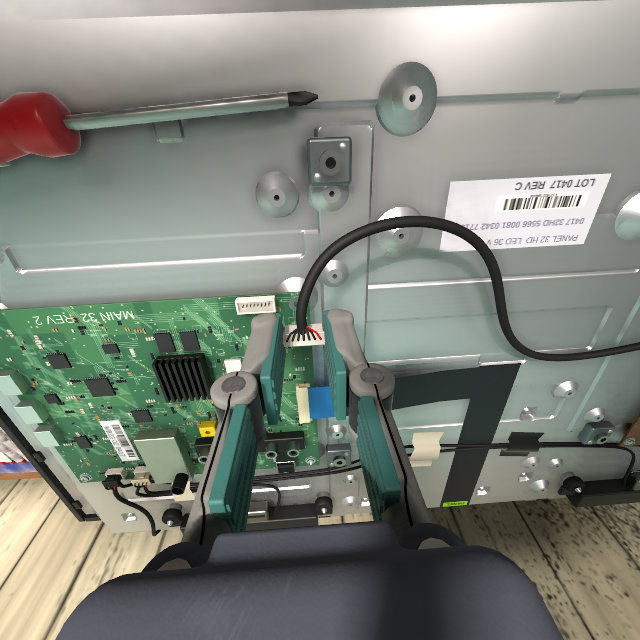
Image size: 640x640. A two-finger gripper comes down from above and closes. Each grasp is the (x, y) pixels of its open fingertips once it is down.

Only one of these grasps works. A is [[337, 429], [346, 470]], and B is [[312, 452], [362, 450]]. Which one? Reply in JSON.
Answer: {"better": "A", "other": "blocked"}

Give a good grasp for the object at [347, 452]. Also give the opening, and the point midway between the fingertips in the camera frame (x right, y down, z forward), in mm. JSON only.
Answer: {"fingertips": [[333, 431], [340, 470]], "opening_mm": 50, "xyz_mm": [14, 107, 252]}

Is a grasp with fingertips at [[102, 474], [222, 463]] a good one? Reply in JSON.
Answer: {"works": false, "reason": "blocked"}

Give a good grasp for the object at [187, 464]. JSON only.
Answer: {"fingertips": [[130, 428], [195, 481]]}

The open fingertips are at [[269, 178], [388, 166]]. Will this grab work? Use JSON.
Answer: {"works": true}

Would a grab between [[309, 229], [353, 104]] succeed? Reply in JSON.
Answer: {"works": false, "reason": "slips"}

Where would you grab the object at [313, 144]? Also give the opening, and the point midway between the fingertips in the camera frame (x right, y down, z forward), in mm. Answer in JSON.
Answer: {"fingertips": [[283, 177], [373, 173]], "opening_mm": 43, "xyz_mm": [4, -68, 147]}

